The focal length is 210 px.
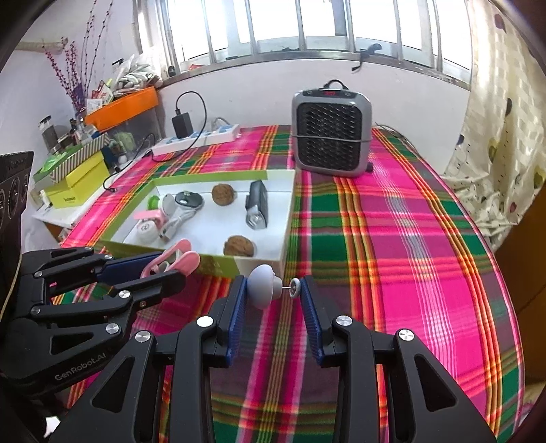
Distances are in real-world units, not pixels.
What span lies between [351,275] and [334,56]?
556 millimetres

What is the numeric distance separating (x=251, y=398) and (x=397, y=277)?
16.5 cm

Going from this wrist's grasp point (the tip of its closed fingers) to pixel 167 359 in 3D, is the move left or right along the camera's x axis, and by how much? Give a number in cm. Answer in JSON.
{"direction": "left", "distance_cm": 4.1}

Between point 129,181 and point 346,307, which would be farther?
point 129,181

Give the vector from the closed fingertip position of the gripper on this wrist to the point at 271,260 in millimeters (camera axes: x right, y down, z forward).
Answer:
(-1, -11, 34)

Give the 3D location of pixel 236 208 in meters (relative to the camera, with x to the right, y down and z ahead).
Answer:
(-0.046, -0.027, 0.272)

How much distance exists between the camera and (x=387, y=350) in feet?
0.20

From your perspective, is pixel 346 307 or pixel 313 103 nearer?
pixel 346 307

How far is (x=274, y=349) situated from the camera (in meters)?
0.14

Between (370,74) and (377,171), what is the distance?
1.129 feet

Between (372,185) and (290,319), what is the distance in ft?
0.74

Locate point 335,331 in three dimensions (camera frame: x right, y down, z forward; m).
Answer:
(0.026, 0.041, 0.074)

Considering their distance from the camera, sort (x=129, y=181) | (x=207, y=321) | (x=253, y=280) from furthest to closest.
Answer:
(x=129, y=181)
(x=253, y=280)
(x=207, y=321)

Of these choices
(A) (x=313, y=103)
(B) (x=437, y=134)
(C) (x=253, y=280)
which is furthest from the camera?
(B) (x=437, y=134)

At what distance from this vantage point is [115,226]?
23.4 centimetres

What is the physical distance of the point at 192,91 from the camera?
1.777ft

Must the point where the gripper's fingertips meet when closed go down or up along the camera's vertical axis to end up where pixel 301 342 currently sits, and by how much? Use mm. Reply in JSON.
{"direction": "down", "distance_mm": 52}

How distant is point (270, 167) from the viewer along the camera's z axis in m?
0.35

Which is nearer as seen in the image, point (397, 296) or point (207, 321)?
point (207, 321)

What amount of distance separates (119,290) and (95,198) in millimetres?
492

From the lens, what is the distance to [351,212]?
242 millimetres

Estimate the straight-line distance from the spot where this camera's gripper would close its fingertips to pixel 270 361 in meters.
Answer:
0.07

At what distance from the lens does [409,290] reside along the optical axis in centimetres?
16.0

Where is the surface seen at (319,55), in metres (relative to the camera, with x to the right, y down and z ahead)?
(0.129, -0.463, 0.410)

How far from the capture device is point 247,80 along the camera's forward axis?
50.0cm

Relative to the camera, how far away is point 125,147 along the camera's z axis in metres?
0.52

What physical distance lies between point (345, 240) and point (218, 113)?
1.933 feet
